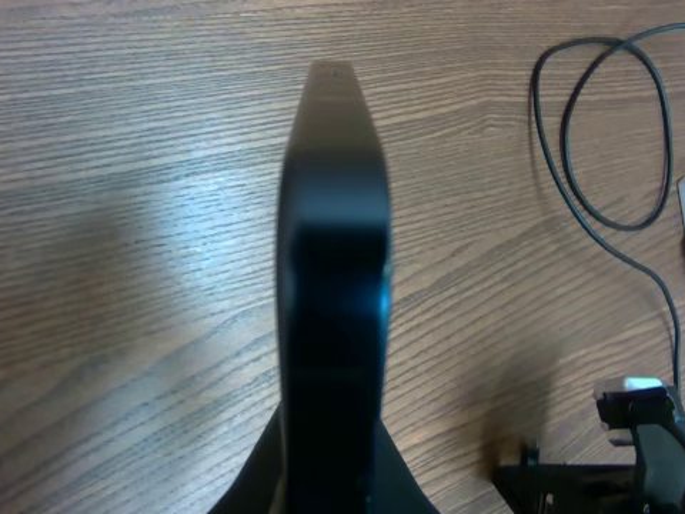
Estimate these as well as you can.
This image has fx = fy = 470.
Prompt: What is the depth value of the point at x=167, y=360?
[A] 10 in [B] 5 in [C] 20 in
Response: A

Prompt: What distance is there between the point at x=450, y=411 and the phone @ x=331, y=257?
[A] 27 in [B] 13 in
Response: B

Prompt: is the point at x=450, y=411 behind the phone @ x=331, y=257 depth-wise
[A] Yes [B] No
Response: A

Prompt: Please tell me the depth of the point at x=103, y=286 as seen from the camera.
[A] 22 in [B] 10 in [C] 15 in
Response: B

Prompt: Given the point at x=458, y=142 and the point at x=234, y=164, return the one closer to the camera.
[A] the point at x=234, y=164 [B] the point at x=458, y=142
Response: A

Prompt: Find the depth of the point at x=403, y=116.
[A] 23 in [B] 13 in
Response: B

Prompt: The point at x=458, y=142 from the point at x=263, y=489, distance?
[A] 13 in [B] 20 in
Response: A

